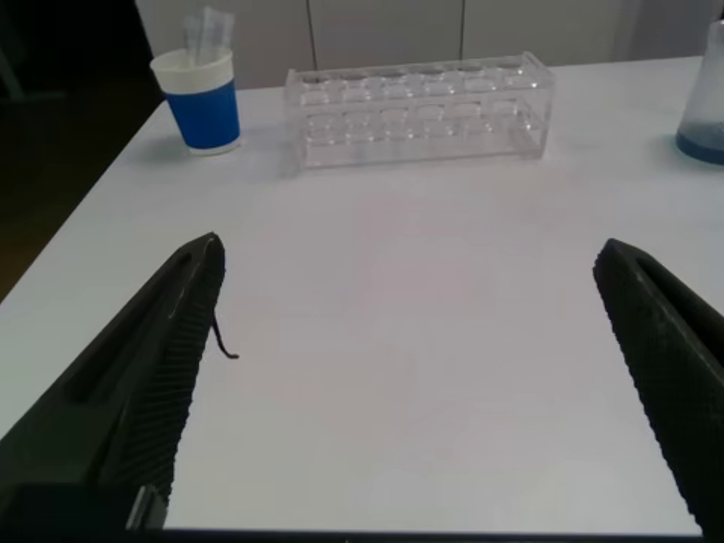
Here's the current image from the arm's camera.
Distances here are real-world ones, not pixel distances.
The vector from pixel (496, 222) to pixel (89, 183) has a length of 2216 millimetres.
The direct distance between pixel (578, 395) and pixel (385, 314) works out to 122 millimetres.
Looking through the camera, pixel (540, 442) is about 244 millimetres away.
The direct distance between pixel (506, 183) and pixel (540, 442) works out to 249 millimetres.
Seen from the camera, pixel (385, 314) lies at a depth of 316 millimetres.
From the lens, pixel (506, 183) is about 428 millimetres away.
Of pixel (578, 395) and pixel (647, 475), the shallower in depth is pixel (647, 475).
The z-distance from the camera to pixel (496, 222) is 383 millimetres.
